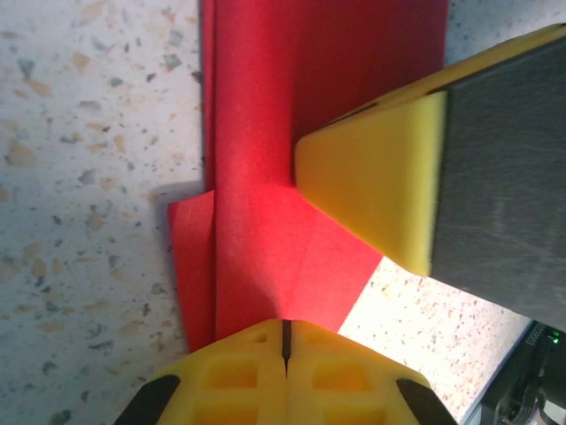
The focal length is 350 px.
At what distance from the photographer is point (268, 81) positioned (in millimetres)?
79

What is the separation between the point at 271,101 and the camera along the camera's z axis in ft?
0.265

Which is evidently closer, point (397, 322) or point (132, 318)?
point (132, 318)

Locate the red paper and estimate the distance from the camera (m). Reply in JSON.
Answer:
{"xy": [265, 178], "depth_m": 0.084}

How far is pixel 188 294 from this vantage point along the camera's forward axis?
7.8cm

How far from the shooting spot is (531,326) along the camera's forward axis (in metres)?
0.310

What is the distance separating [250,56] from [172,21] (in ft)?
0.056

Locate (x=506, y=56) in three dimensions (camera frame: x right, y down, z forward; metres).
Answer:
(0.041, -0.028, 0.062)

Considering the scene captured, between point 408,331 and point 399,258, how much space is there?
0.103 m

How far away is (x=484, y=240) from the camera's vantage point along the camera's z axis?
6.4cm

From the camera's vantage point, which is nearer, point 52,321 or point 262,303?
point 52,321

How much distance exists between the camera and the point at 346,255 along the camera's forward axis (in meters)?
0.111

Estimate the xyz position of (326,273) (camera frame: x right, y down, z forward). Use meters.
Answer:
(0.014, 0.019, 0.107)

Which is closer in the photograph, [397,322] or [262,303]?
[262,303]

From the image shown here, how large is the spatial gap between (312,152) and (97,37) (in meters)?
0.048

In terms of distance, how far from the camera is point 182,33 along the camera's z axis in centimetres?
6.6

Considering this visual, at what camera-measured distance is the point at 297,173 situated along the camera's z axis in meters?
0.087

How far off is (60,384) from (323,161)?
7.0cm
